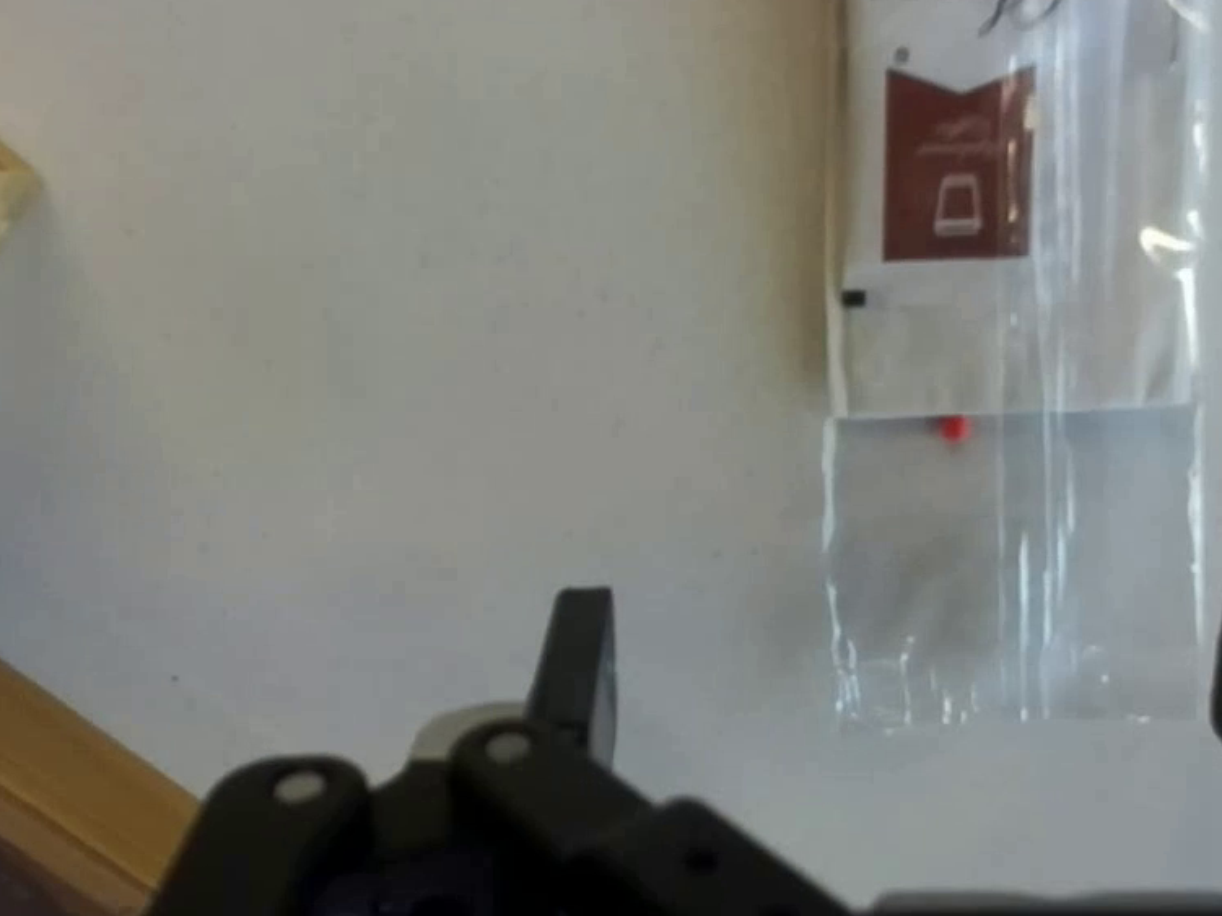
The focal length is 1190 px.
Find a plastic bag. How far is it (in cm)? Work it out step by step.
Location: (1021, 157)
Opposite edges: (829, 309), (1191, 309)
Span in pixels = 1191 − 829 = 362 px
Actual span ≈ 5.5 cm
Depth = focal length × actual span / span in pixels = 1190 × 5.5 / 362 = 18.1 cm
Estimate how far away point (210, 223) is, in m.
0.178
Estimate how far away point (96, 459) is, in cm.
18.6
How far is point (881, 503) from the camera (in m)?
0.186
